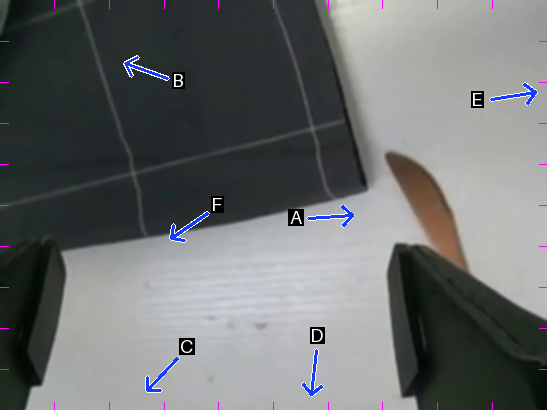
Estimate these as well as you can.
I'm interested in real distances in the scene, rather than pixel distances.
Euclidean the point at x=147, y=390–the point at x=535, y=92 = 25.9 cm
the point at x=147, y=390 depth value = 40.8 cm
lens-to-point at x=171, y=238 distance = 37.0 cm
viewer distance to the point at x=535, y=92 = 29.9 cm
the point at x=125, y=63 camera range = 33.8 cm
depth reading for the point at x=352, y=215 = 34.0 cm
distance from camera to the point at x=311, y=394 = 38.0 cm
